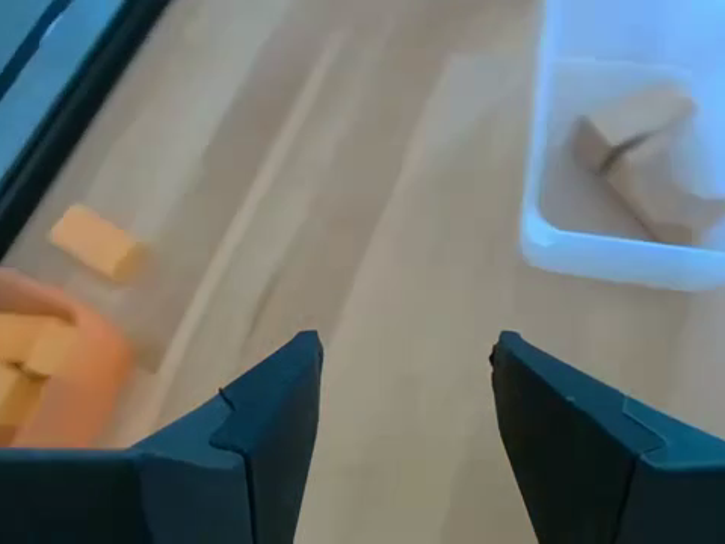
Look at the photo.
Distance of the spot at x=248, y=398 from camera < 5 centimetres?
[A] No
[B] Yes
[A] No
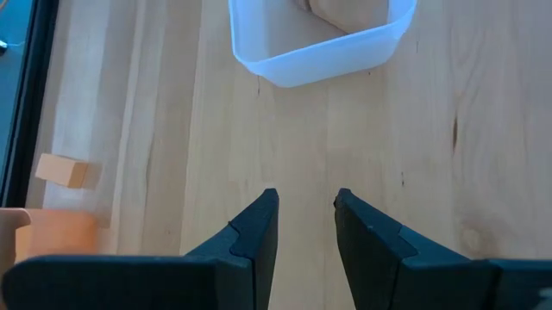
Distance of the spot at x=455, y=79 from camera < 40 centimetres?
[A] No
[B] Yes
[B] Yes
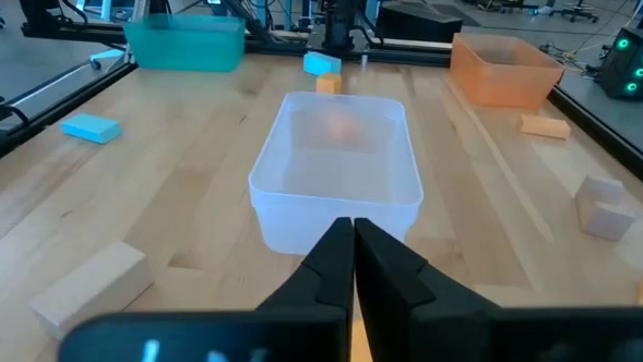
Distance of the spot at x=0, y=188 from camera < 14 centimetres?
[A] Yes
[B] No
[B] No
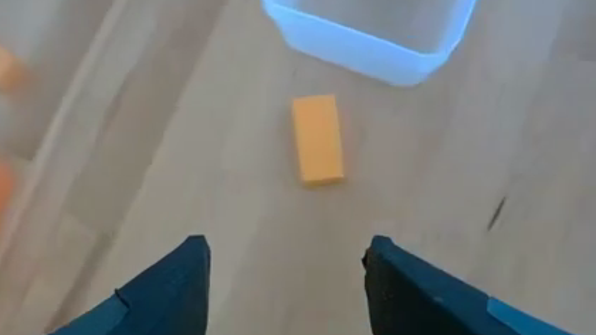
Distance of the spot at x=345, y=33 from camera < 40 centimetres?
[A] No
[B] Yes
[B] Yes
